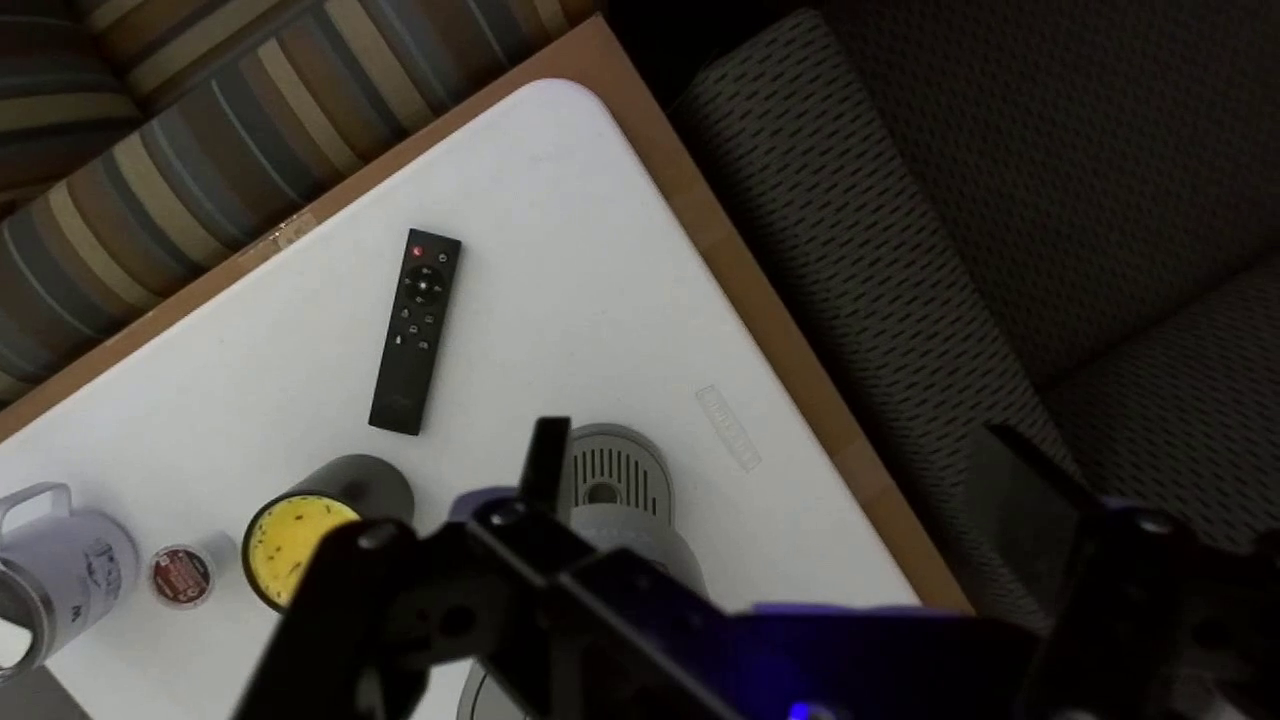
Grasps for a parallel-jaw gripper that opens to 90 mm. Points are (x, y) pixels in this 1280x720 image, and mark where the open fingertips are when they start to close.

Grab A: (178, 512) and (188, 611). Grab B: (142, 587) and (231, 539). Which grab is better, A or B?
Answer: A

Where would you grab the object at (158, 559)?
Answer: [[197, 517], [210, 605]]

